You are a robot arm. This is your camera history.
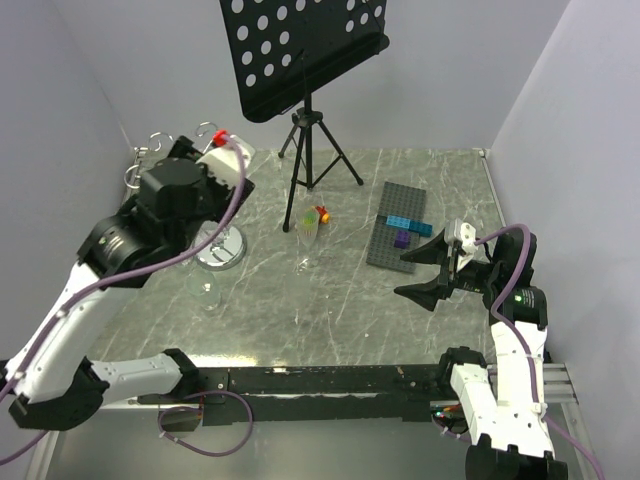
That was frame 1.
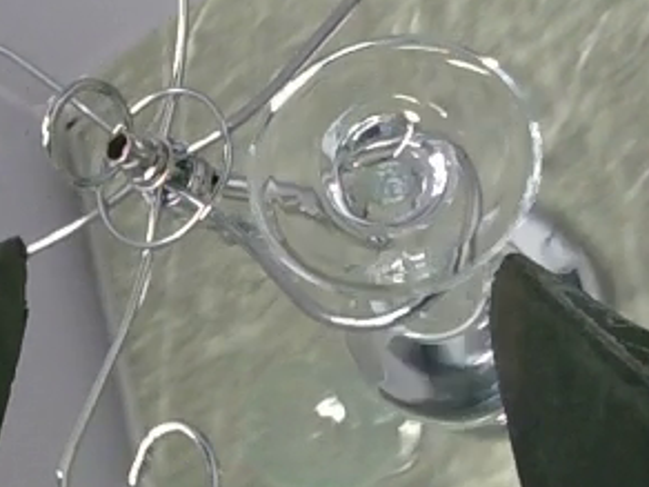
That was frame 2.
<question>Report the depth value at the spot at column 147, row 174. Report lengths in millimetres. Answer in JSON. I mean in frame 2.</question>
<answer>{"value_mm": 281}</answer>
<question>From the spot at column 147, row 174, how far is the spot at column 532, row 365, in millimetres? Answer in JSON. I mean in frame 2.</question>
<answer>{"value_mm": 182}</answer>
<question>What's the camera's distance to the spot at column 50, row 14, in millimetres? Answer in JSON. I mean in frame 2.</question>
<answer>{"value_mm": 741}</answer>
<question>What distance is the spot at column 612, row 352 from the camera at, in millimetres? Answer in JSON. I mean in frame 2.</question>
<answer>{"value_mm": 100}</answer>
